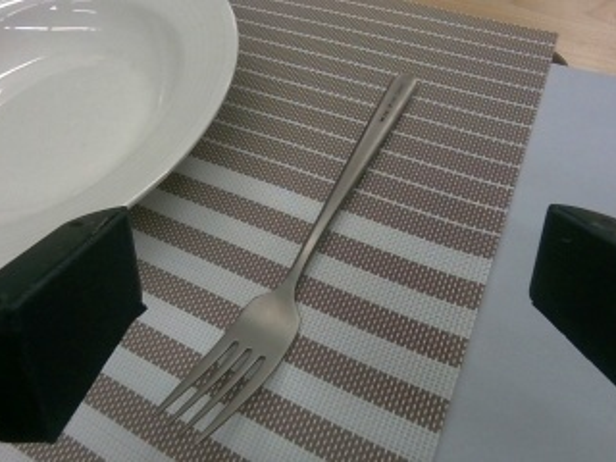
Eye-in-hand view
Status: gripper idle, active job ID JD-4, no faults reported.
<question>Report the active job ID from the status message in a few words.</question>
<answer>Job ID JD-4.</answer>
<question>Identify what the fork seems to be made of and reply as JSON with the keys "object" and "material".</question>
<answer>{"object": "fork", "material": "metal"}</answer>
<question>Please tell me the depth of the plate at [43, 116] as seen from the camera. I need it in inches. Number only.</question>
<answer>8.8</answer>
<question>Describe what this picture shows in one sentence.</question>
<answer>A metal fork lies on a brown and white striped placemat beside a white plate, with two dark gripper fingers at the sides of the view.</answer>
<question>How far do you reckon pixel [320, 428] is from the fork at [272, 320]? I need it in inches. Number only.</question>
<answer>1.6</answer>
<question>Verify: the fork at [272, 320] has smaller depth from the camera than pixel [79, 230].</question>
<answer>No</answer>
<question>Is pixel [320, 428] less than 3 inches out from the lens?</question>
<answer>No</answer>
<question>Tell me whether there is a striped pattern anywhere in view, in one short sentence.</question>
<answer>Yes, the placemat has a striped pattern.</answer>
